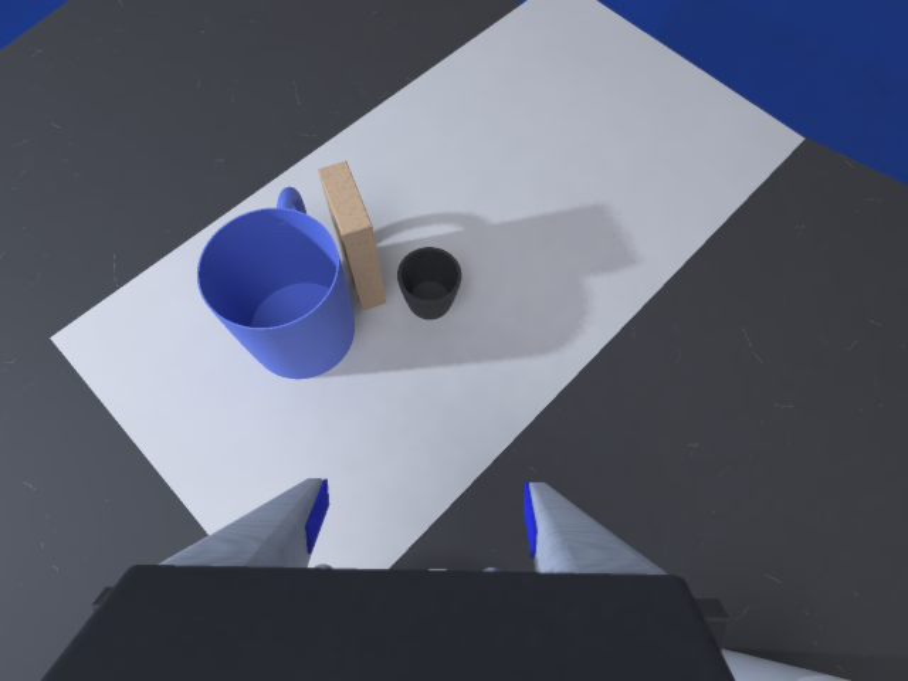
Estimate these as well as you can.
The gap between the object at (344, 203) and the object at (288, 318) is 0.5 cm.
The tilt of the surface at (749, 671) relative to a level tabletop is 90 degrees.
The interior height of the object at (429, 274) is 3.7 cm.
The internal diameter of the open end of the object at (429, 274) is 4.1 cm.
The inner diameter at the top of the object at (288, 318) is 8.1 cm.
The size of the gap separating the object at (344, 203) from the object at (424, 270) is 1.1 cm.
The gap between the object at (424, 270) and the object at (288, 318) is 3.5 cm.
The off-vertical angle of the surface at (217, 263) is 1 degree.
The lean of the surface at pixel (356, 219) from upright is 90 degrees.
